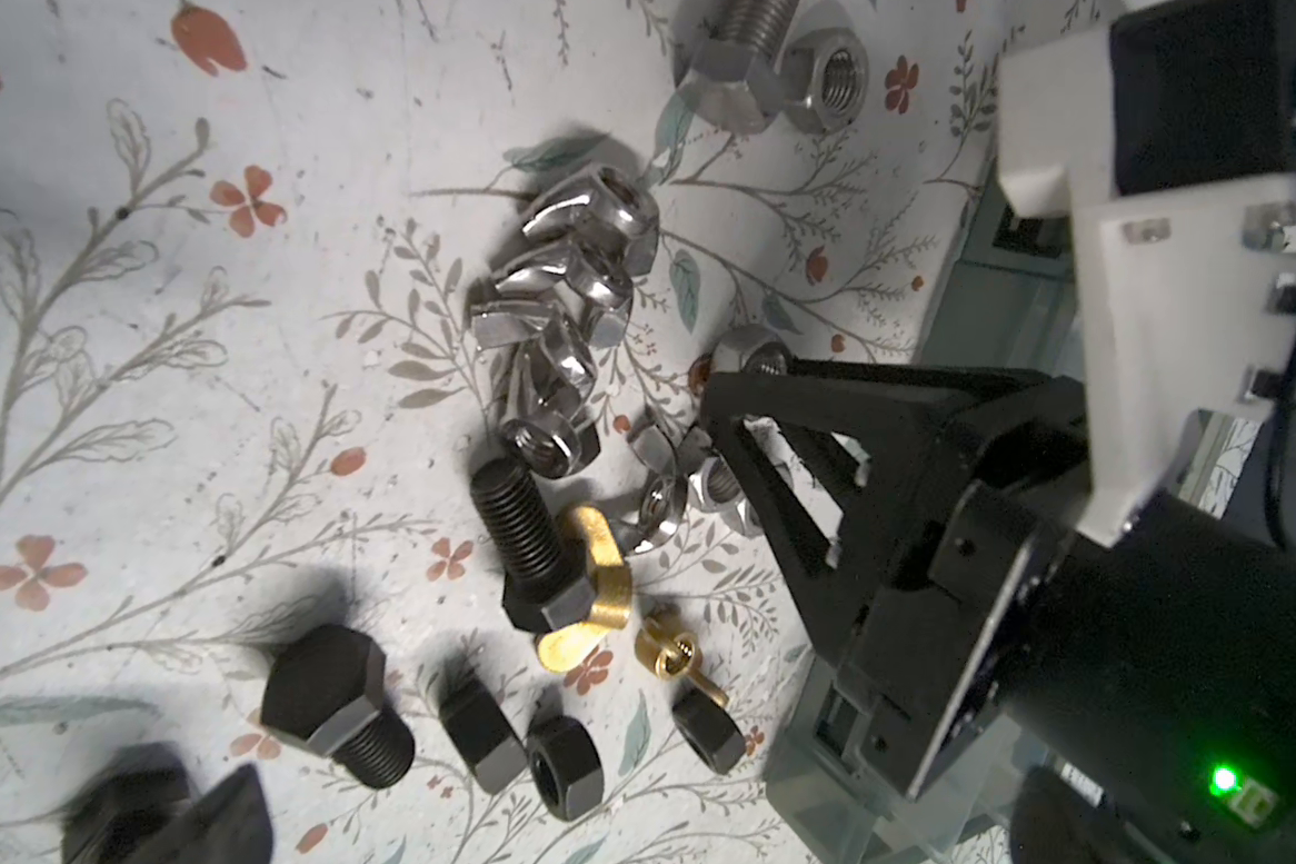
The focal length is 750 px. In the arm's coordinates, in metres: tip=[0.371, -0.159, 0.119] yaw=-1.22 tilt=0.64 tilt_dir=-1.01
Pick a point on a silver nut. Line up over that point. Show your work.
Silver nut: at (827, 59)
Where the gripper would land: (363, 495)
Offset right in the image ~ 0.130 m
Offset up in the image ~ 0.091 m
Image right, in the arm's axes = (cos(yaw), sin(yaw)) = (cos(-1.22), sin(-1.22)) = (0.344, -0.939)
Image up, in the arm's axes = (-sin(yaw), cos(yaw)) = (0.939, 0.344)
Move = offset right * image right + offset up * image up = 0.130 * (0.344, -0.939) + 0.091 * (0.939, 0.344) = (0.130, -0.091) m
Goal = tip + move = (0.371, -0.159) + (0.130, -0.091) = (0.501, -0.250) m
Distance to move = sqrt(0.130**2 + (-0.091)**2) = 0.159 m
Lined up to begin with (within 0.02 m)? 0.159 >= 0.02, so no
